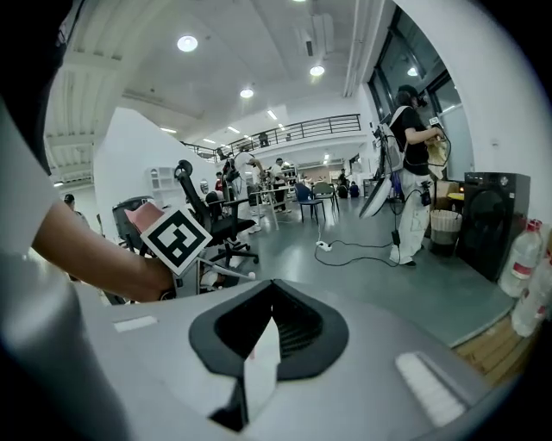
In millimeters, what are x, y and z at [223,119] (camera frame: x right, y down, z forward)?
(-2725, -5247, 5936)

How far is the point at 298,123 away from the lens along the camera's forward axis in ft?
16.524

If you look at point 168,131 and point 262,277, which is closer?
point 262,277

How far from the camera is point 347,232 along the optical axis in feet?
5.902

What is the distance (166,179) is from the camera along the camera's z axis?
9.541ft

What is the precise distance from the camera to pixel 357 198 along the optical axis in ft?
14.068

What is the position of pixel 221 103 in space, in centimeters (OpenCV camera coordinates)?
(-251.4, -534.6, 487.3)

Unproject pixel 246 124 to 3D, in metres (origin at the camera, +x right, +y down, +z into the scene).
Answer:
(-1.561, -5.156, 6.461)

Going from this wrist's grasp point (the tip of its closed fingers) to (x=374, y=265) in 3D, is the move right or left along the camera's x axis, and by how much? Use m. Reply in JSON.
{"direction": "right", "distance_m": 0.930}

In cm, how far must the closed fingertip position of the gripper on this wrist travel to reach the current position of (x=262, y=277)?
117.2

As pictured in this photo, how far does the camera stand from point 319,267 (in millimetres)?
1162

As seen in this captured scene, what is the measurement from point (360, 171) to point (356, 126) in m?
1.906

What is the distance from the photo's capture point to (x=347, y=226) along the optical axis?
6.515ft

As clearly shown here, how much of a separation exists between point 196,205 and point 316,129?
5815 millimetres

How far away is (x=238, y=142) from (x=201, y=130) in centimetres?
278.2

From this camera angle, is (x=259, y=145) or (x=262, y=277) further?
(x=259, y=145)

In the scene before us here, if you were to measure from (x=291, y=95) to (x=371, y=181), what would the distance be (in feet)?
16.279

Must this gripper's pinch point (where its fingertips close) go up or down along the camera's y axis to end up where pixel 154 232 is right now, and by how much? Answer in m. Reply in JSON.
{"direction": "up", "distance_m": 0.034}

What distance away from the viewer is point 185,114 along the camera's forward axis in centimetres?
504.7

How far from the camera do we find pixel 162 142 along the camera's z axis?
2756mm

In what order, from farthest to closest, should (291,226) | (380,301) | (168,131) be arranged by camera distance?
1. (168,131)
2. (291,226)
3. (380,301)

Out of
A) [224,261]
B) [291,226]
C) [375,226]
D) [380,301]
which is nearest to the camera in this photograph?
[380,301]

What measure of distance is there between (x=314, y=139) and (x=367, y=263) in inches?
207.71

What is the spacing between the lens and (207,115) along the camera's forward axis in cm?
551.3

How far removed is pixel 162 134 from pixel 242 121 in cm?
472.6

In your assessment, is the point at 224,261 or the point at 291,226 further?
the point at 291,226

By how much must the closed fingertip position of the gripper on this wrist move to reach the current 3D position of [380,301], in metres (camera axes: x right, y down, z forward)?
(0.726, 0.525, 0.532)
